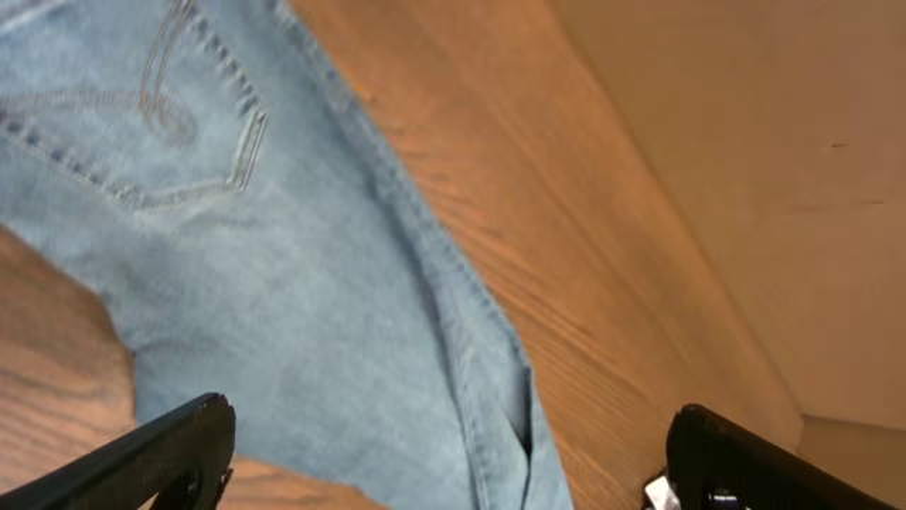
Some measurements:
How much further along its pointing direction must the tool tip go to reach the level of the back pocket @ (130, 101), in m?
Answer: 0.231 m
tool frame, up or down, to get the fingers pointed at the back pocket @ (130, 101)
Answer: Up
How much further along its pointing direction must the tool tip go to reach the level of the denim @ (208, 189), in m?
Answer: 0.232 m
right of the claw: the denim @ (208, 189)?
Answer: No
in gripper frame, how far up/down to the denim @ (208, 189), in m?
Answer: Down: 0.024 m
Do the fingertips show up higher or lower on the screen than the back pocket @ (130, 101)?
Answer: Lower
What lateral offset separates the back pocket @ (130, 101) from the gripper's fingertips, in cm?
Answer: Left: 20.5 cm
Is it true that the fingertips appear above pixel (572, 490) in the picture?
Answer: Yes
